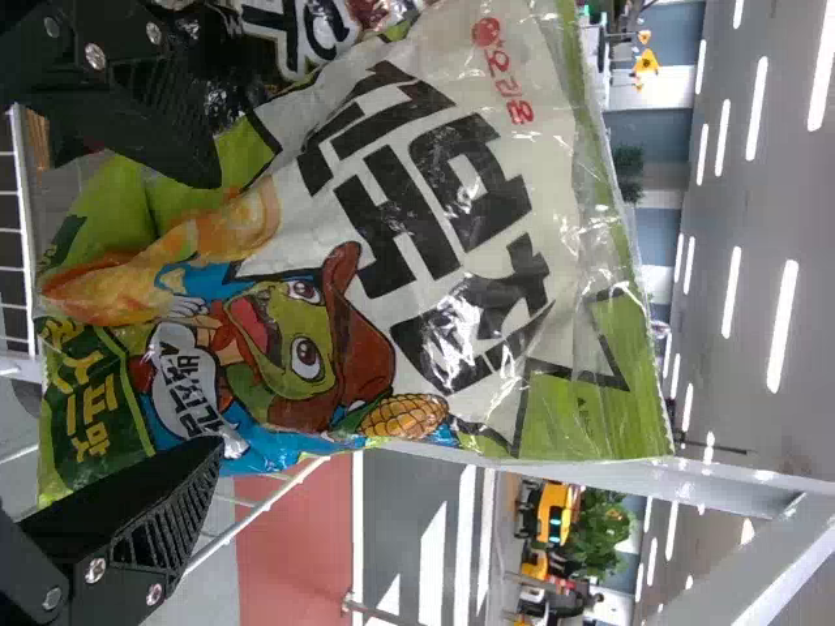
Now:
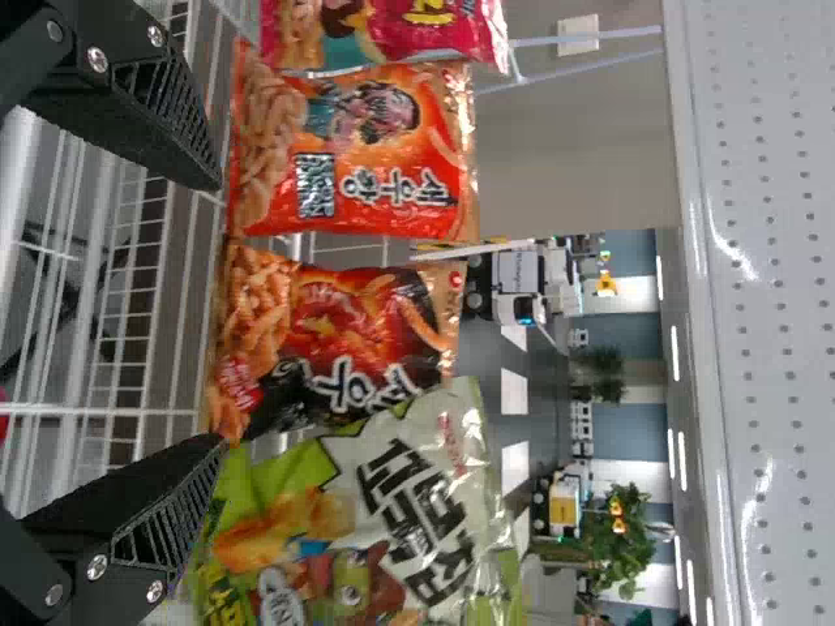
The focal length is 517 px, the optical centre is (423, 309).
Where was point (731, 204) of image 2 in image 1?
out of view
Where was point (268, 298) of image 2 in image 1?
out of view
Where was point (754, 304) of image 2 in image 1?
out of view
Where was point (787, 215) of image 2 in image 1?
out of view
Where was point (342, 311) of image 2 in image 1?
out of view
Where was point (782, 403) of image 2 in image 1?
out of view
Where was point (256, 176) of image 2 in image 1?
out of view
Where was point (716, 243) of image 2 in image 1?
out of view
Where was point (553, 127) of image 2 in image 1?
out of view
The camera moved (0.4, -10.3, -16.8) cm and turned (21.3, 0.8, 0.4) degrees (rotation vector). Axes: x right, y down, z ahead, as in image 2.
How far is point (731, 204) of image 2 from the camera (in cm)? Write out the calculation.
Same point in image 1: out of view, so can't triangulate
Depth by eye ~ 37.3 cm
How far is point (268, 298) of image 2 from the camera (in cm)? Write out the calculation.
Same point in image 1: out of view, so can't triangulate
Depth by eye ~ 38.1 cm
